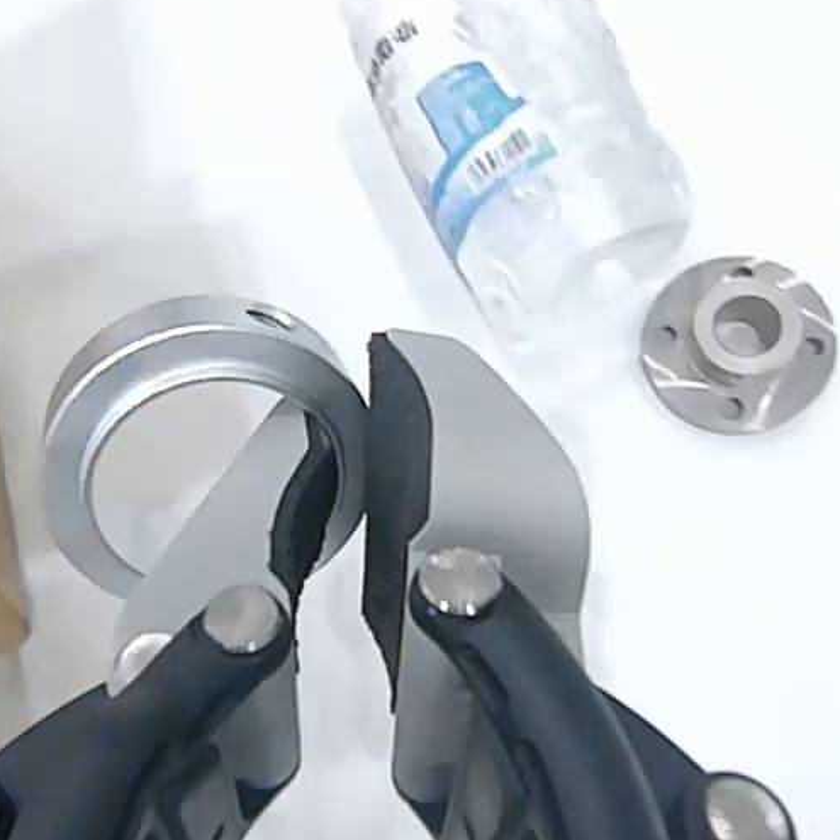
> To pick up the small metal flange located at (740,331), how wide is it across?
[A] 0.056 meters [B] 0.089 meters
[A]
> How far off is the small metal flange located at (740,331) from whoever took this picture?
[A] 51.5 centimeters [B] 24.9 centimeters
[B]
